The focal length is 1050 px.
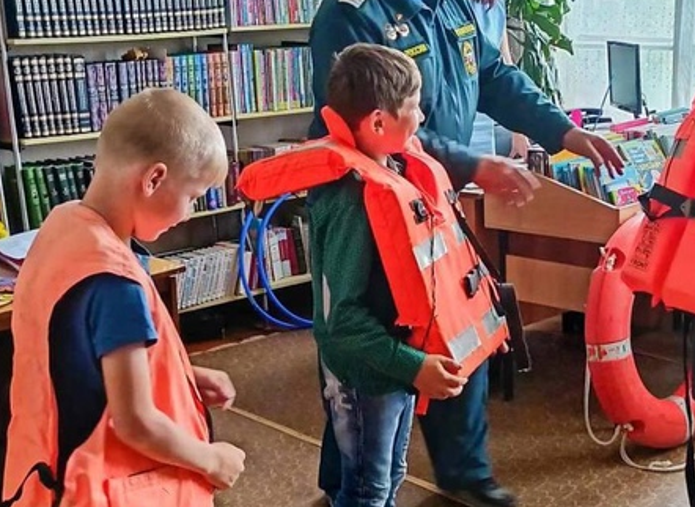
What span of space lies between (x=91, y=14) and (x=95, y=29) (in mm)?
56

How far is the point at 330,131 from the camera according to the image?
6.86ft

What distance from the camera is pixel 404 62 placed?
2.04 m

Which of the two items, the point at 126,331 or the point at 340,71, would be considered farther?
the point at 340,71

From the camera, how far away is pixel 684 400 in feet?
10.7

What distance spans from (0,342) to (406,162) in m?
1.18

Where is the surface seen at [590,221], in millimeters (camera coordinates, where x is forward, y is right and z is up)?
(3550, 831, 110)

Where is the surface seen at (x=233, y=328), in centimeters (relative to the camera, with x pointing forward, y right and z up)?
(474, -51, -34)

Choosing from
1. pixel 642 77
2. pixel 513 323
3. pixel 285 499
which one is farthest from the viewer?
pixel 642 77

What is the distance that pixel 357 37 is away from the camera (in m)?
2.48

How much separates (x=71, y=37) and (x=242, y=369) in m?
1.47

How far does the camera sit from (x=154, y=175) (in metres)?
1.57

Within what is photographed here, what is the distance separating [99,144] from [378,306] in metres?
0.70

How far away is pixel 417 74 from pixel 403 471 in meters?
0.87

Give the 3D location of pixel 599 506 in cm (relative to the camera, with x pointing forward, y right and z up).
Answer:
(289, 70, -70)

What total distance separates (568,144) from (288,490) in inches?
50.4

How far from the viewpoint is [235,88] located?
473cm

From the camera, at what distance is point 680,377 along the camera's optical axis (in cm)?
385

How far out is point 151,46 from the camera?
4627 millimetres

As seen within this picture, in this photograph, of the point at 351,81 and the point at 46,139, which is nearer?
the point at 351,81

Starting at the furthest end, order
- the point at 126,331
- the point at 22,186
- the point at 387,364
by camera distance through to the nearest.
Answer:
the point at 22,186, the point at 387,364, the point at 126,331

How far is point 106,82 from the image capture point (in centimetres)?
435

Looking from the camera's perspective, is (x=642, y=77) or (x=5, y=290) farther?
(x=642, y=77)
